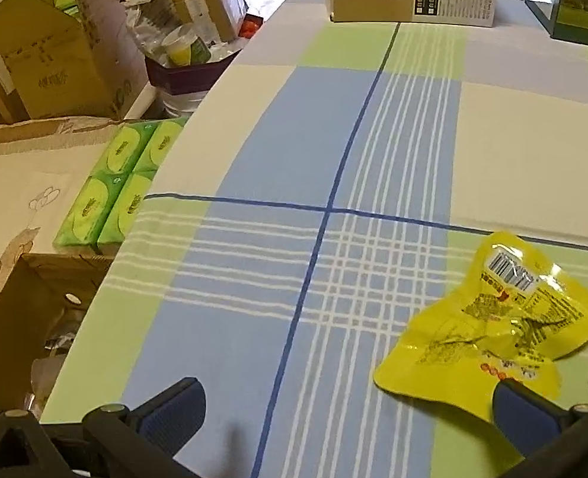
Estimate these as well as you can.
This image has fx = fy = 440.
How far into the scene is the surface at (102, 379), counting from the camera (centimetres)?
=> approximately 20.1 centimetres
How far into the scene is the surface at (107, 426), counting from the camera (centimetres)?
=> approximately 8.3 centimetres
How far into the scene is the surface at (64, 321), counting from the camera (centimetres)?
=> approximately 53.5 centimetres
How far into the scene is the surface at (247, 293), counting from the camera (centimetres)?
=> approximately 22.7 centimetres
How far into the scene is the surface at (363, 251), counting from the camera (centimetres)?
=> approximately 23.5 centimetres
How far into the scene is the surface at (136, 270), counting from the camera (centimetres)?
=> approximately 24.6 centimetres
